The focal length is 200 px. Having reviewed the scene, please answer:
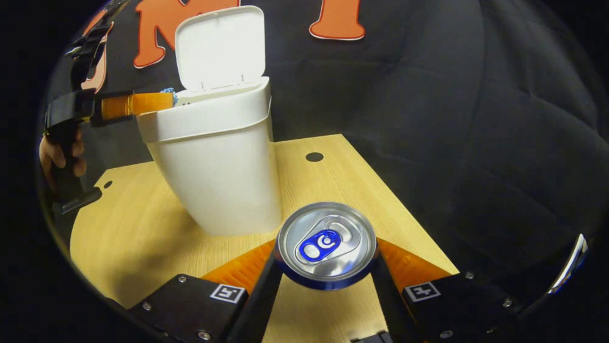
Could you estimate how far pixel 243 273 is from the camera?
9.7 cm

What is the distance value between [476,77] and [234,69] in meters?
0.63

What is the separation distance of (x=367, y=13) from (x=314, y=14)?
14.9 cm

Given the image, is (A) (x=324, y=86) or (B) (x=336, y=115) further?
(B) (x=336, y=115)

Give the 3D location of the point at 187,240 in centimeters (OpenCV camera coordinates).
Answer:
(-24.1, 16.3, 32.2)

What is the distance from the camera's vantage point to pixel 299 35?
37.9 centimetres

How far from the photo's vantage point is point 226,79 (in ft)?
1.07

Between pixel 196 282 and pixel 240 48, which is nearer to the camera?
pixel 196 282

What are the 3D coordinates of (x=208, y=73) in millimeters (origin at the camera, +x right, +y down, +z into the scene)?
(-199, -215, 310)

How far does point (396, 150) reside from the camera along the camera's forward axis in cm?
65.7

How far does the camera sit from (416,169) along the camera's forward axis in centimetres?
63.9

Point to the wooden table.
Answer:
(132, 232)

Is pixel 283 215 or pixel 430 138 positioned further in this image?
pixel 430 138

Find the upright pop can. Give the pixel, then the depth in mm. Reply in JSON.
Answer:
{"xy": [326, 244], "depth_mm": 110}

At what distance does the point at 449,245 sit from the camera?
660 millimetres

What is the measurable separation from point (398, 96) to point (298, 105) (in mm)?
329

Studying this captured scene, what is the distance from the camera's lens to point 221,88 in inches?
13.09

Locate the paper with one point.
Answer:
(174, 98)

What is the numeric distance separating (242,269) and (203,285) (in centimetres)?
3.4

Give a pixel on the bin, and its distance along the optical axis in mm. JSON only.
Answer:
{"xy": [217, 165], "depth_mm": 235}

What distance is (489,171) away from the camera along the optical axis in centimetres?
41.8
